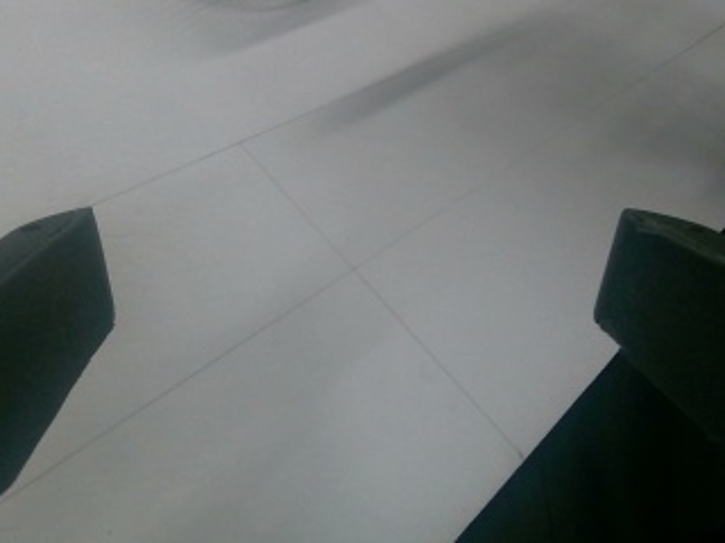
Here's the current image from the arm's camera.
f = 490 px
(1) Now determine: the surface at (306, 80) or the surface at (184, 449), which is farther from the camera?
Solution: The surface at (306, 80) sits farther back.
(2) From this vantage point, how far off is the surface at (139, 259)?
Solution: I'd say 0.205 m.
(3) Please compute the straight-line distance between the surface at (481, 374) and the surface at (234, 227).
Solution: Just about 0.130 m.
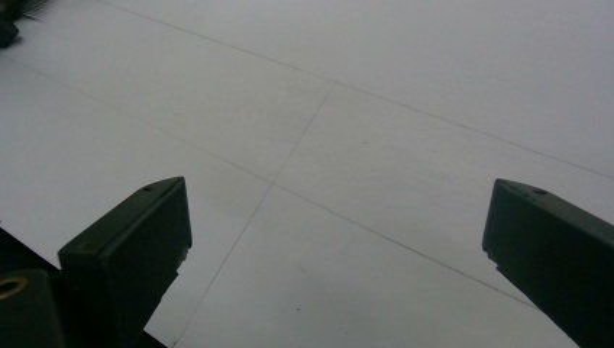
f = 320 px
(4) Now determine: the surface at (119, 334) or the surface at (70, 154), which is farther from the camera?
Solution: The surface at (70, 154) sits farther back.
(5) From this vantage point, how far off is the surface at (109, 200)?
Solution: I'd say 0.211 m.
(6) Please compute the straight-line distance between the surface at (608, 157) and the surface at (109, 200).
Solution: Just about 0.322 m.
